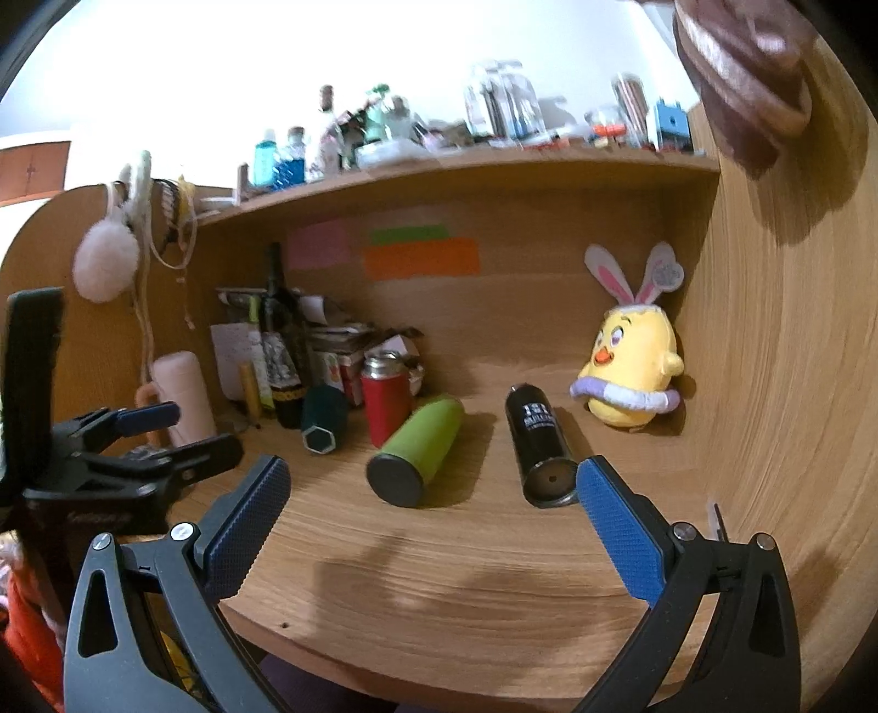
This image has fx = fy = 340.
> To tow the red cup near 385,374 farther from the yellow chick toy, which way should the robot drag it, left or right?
Left
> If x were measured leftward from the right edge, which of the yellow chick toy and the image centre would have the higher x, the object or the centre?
The centre
